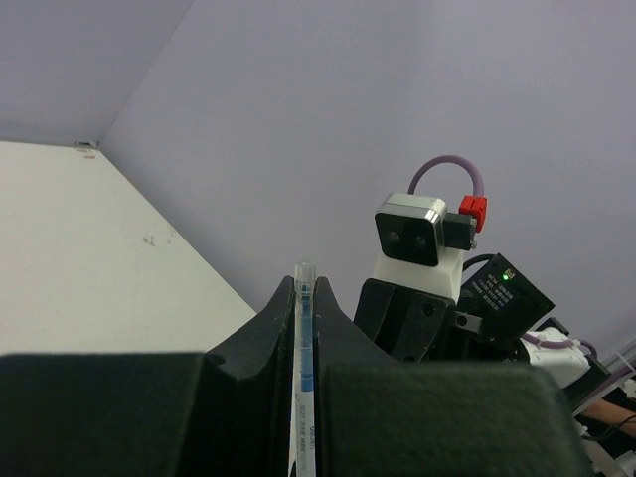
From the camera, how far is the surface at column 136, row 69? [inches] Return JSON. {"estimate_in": 30.5}
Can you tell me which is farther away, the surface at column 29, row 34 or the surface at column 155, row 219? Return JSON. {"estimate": "surface at column 155, row 219"}
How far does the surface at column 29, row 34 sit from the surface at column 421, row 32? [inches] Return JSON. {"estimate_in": 24.4}
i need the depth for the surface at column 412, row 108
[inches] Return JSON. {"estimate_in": 27.4}
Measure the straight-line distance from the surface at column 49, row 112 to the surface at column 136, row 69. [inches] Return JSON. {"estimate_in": 7.3}
